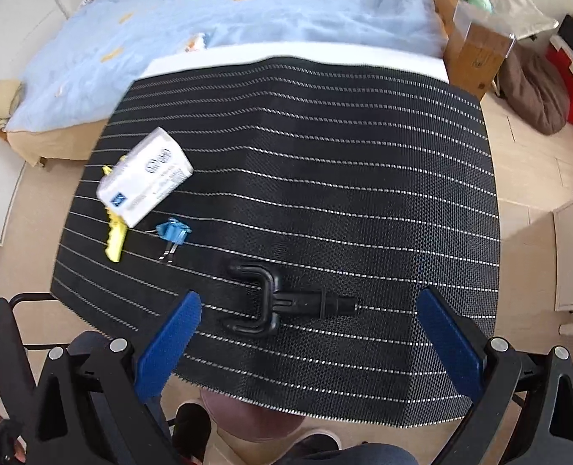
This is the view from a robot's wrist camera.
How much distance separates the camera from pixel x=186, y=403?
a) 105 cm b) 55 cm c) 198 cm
b
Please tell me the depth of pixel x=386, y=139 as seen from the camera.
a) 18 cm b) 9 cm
a
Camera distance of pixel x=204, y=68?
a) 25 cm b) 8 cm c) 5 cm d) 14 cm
a
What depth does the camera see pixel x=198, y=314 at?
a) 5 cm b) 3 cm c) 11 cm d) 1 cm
c
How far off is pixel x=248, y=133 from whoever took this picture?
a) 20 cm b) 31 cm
a
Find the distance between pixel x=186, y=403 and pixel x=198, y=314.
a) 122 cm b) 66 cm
b
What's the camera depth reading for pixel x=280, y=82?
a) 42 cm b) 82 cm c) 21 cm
c
